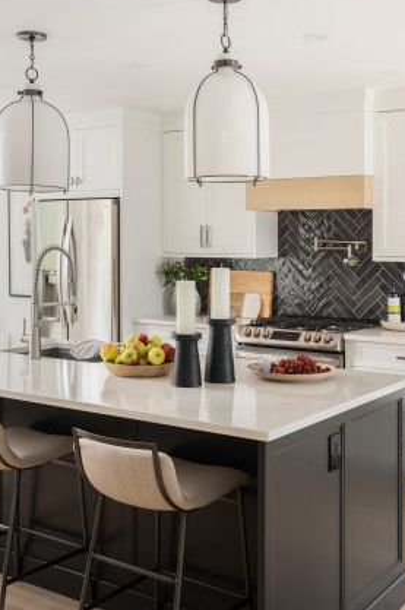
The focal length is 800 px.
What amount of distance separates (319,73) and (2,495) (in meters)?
2.84

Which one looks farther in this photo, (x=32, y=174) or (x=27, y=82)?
(x=27, y=82)

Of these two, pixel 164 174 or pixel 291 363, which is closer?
pixel 291 363

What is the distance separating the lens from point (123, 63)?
14.3 feet

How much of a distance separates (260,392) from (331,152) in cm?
260

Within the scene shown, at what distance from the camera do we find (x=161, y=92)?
5.20 metres

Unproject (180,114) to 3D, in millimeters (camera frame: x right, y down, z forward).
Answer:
(-163, -1412, 5908)

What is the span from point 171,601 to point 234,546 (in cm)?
39

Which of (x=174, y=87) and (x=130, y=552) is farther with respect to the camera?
(x=174, y=87)

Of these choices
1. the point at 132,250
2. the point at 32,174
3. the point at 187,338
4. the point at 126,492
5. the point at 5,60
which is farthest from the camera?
the point at 132,250

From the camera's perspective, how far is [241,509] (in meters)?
2.81

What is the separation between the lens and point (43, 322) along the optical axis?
19.9ft

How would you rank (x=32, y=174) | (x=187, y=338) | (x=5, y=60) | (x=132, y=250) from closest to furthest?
(x=187, y=338), (x=32, y=174), (x=5, y=60), (x=132, y=250)

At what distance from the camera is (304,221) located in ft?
18.9

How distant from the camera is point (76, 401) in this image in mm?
2791

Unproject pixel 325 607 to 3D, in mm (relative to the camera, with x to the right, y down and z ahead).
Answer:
(419, 1032, 2818)

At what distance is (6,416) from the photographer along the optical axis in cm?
354

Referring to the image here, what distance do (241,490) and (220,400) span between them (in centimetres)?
32

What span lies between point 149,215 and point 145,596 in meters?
3.37

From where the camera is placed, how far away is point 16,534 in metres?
3.51

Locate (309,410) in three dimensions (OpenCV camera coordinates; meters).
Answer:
(0.35, 0.34, 2.64)

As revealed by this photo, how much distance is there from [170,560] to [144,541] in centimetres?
14

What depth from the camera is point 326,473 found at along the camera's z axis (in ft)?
9.21
